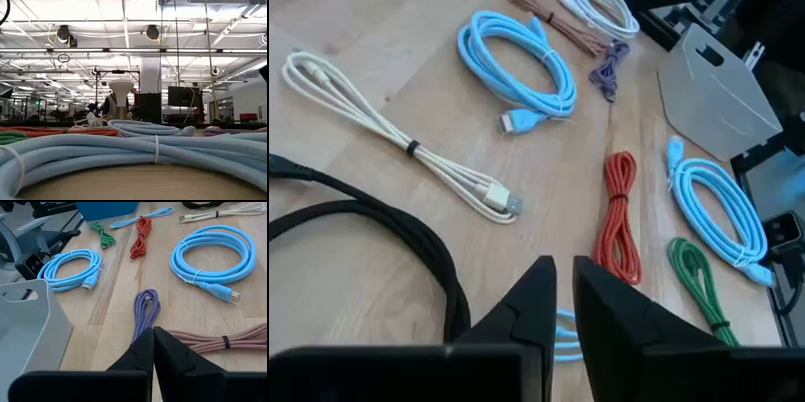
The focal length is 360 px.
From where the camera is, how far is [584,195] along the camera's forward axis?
0.31 m

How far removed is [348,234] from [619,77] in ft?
1.36

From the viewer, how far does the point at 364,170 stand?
21.4 cm

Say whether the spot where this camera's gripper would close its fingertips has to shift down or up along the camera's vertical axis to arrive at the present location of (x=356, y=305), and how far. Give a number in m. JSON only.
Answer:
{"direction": "down", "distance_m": 0.031}

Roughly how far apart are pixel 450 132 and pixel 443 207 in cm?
6.9

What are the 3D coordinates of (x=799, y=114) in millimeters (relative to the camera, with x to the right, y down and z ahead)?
(565, -186, 787)

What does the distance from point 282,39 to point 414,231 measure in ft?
0.53

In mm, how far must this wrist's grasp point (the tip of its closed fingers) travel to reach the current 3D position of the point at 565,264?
154

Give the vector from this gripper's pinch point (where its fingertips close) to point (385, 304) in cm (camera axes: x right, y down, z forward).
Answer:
(-8.4, 3.2, 7.1)

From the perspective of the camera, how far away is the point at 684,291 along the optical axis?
317 mm

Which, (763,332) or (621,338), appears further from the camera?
(763,332)

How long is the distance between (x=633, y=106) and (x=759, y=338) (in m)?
0.29

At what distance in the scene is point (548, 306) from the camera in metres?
0.07

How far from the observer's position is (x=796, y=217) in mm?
425

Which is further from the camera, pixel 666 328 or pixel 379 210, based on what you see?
pixel 379 210

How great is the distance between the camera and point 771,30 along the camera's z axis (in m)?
0.67

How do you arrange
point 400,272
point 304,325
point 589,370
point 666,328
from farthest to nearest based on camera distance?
1. point 400,272
2. point 304,325
3. point 589,370
4. point 666,328

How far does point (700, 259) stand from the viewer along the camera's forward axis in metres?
0.34

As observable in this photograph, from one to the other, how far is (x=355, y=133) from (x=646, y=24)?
0.64m

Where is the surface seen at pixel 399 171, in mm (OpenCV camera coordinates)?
(-88, -19, 227)

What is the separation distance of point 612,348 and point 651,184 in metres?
0.34

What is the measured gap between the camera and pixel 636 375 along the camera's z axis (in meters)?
0.06

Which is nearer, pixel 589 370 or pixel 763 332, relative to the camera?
pixel 589 370

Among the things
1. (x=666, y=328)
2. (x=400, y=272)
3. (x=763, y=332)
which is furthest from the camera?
(x=763, y=332)

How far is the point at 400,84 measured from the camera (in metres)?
0.27

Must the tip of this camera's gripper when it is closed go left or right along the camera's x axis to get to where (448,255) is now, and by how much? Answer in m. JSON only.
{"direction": "left", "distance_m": 0.057}

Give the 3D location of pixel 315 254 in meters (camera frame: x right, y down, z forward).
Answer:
(-0.110, 0.026, 0.175)
